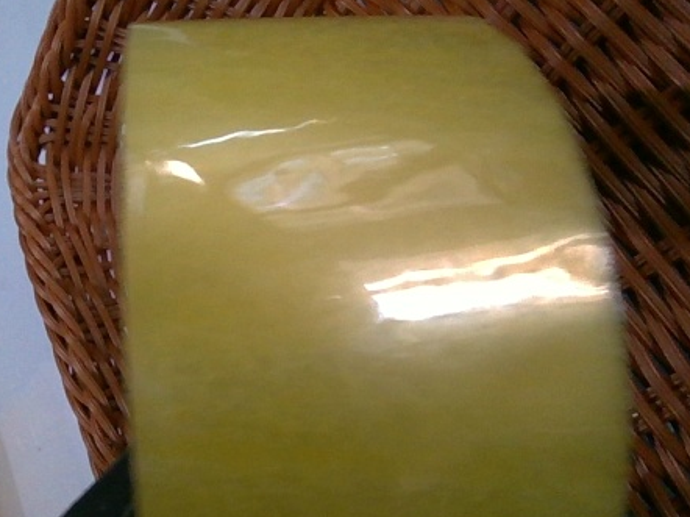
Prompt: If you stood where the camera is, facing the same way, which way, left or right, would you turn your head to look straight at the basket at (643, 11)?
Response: right

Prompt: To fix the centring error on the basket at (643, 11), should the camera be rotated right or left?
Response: right

